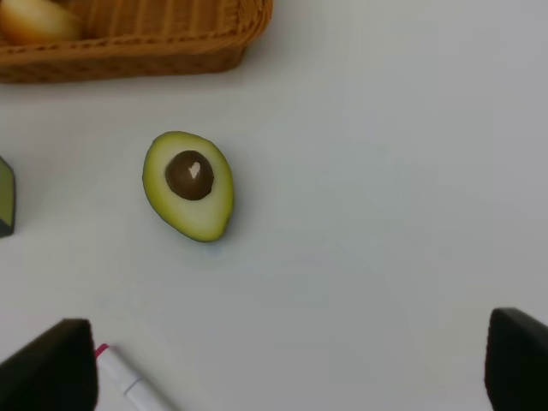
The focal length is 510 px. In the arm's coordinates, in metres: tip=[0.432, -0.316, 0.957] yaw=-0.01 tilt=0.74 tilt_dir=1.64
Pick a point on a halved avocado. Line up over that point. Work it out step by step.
Halved avocado: pixel (188, 184)
Spot straight below the gripper: (304, 376)
Offset right in the picture ≈ -0.079 m
Offset up in the picture ≈ 0.131 m
Picture right, in the arm's axes = (cos(yaw), sin(yaw)) = (cos(-0.01), sin(-0.01)) = (1.000, -0.010)
Picture up, in the arm's axes = (-sin(yaw), cos(yaw)) = (0.010, 1.000)
Move = offset right × picture right + offset up × picture up = -0.079 × (1.000, -0.010) + 0.131 × (0.010, 1.000) = (-0.078, 0.132) m
New position = tip + move = (0.432, -0.316) + (-0.078, 0.132) = (0.354, -0.184) m
Distance to move = √((-0.078)² + 0.132²) = 0.153 m
Lined up before the move (within 0.02 m)? 0.153 ≥ 0.02, so no
